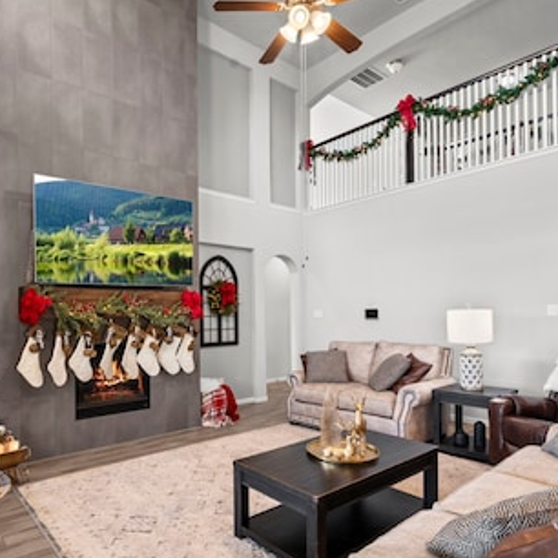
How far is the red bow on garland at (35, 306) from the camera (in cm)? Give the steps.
Opposite edges: (33, 286), (33, 326)
True size ~ 32.6 cm
Size in pixels = 326 - 286 = 40 px
Focal length ~ 460 px
Distance from the camera = focal length * true size / size in pixels = 460 * 32.6 / 40 = 374.9 cm
